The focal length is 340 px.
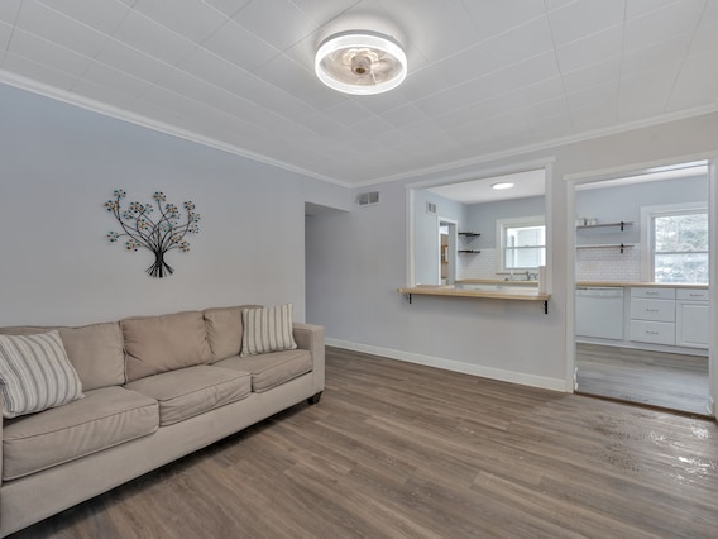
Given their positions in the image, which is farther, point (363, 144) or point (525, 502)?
point (363, 144)

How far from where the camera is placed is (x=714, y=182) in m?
2.57

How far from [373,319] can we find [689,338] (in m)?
4.29

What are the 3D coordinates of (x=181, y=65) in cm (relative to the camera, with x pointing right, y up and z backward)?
(-109, 126, -210)

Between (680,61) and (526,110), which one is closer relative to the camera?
(680,61)

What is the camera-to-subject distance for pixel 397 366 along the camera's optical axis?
4.19 m

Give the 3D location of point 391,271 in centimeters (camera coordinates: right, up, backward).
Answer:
(45, -3, -464)

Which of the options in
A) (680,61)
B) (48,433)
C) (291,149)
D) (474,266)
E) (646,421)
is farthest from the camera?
(474,266)

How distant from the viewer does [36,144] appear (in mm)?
2357

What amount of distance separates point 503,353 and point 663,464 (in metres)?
1.69

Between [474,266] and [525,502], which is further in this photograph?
[474,266]

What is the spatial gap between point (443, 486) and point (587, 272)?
5.20 meters

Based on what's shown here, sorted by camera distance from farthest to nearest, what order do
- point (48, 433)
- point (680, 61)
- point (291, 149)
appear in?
point (291, 149) → point (680, 61) → point (48, 433)

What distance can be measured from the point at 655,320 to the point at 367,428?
4.67 m

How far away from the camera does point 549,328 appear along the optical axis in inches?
133

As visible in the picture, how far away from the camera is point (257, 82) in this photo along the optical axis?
228 centimetres

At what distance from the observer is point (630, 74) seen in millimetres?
2126

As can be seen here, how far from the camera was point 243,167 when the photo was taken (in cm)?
359

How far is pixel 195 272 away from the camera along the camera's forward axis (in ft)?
10.5

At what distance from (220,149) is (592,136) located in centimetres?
357

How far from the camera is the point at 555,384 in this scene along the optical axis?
3.29 m

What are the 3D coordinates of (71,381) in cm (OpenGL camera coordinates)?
(-163, -63, -195)

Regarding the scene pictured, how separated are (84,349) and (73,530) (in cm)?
103
